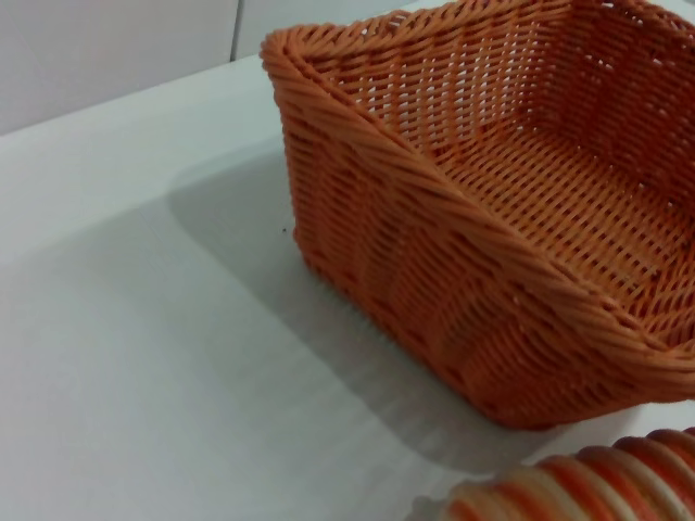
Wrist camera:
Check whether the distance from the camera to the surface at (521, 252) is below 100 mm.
no
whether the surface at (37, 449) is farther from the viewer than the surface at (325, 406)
no
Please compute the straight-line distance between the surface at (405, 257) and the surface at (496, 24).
188 mm
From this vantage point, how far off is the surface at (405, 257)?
231 mm
